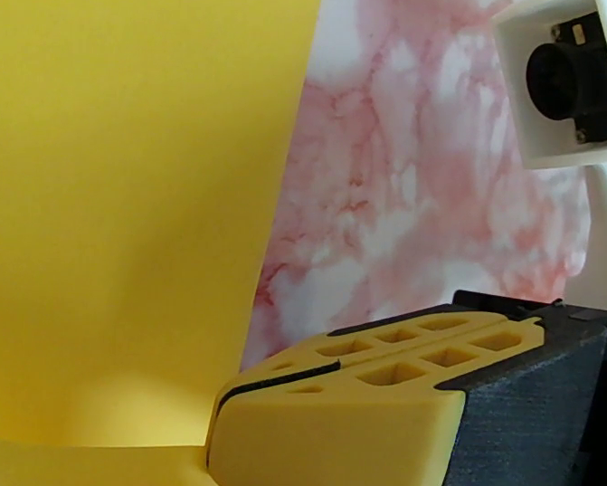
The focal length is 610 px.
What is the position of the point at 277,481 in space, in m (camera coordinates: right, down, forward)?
(-0.003, 0.038, 0.093)

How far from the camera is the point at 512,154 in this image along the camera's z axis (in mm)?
289

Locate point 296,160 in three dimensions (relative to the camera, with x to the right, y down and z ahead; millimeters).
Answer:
(-2, -20, 152)

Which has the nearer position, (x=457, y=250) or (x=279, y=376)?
(x=279, y=376)

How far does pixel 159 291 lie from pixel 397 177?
10.2 centimetres

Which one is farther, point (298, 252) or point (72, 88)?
point (298, 252)

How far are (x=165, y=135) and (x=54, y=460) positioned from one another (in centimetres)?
6.4

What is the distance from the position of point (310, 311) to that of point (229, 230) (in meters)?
0.04

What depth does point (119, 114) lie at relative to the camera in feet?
0.34

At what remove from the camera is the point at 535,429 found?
9.2 centimetres

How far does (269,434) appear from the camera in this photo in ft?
0.31

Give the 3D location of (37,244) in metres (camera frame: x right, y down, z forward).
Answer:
(-0.043, 0.000, 0.093)

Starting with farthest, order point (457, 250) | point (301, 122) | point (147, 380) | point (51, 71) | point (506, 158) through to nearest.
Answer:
point (506, 158), point (457, 250), point (301, 122), point (147, 380), point (51, 71)

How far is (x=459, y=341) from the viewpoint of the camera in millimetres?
111

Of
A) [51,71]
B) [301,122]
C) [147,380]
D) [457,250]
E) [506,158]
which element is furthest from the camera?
[506,158]

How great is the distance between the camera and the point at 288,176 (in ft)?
0.49

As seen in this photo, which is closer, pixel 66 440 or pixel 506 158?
pixel 66 440

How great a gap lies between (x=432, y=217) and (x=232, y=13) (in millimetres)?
119

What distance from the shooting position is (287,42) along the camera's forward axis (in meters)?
0.14

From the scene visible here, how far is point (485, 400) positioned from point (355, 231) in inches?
3.73

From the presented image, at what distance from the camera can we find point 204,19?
0.389 ft

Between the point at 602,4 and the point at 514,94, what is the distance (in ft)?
0.13

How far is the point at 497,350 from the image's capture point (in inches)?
4.03
